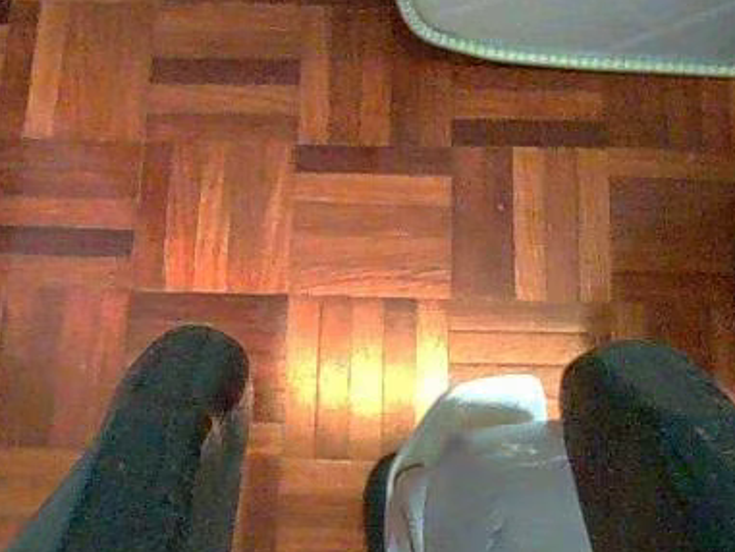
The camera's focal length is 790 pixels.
Question: How far away from the viewer does the point at (377, 369) sit, in mm? Format: JSON
Answer: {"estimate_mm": 593}

Question: Find the distance between the point at (519, 132) and the point at (27, 437). (in mm) Format: JSON
Answer: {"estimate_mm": 454}

Question: Would the point at (668, 101) be more than 350 mm from the camera in this shot? Format: JSON
Answer: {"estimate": true}

Question: What's the z-distance of the point at (211, 246) from the camera, in mm? Format: JSON
Answer: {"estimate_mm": 616}

Question: the point at (371, 195) further than 450 mm from cam
Format: JSON
Answer: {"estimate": true}

Question: Can you tell how far the point at (516, 56) is from the camera, in mm? Format: JSON
Answer: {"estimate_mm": 633}

Question: Determine the distance from the point at (371, 195) to the point at (516, 56). (in mm) Format: JSON
Answer: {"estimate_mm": 160}

Question: what depth is the point at (519, 132) at
(in mm) Format: JSON
Answer: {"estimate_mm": 639}

